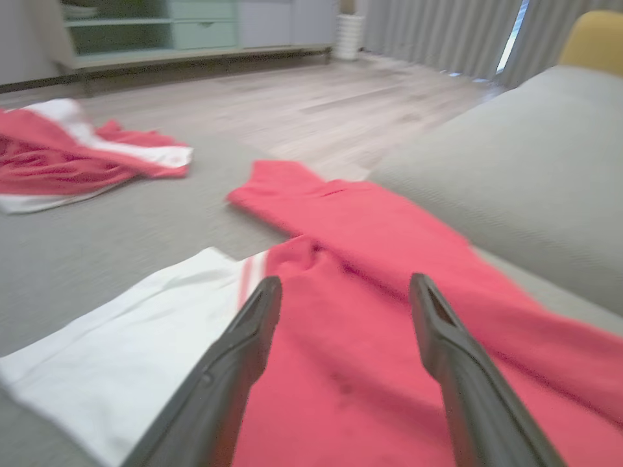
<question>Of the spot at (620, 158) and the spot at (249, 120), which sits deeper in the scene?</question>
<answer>The spot at (249, 120) lies farther out.</answer>
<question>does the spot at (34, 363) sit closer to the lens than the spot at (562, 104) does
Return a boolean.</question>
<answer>true</answer>
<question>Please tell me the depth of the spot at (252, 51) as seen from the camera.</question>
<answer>Close to 234.8 centimeters.</answer>
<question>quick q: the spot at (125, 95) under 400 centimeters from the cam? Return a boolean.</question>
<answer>true</answer>
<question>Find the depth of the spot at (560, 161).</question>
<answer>Close to 49.0 centimeters.</answer>
